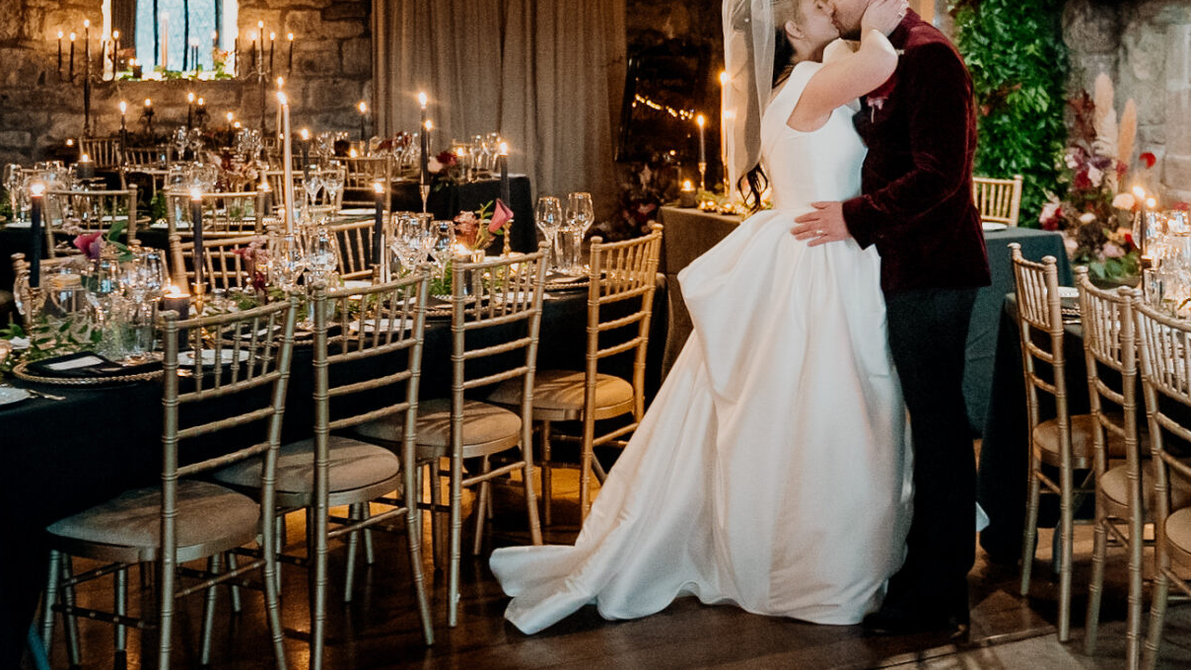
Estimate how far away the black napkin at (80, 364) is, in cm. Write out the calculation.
Edges: (17, 372), (143, 366)
Actual span ≈ 29.1 cm
Span in the image = sqrt((143 - 17)^2 + (372 - 366)^2) = 126 px
Focal length ≈ 1520 px
Distance = focal length * actual span / span in the image = 1520 * 29.1 / 126 = 351.0 cm
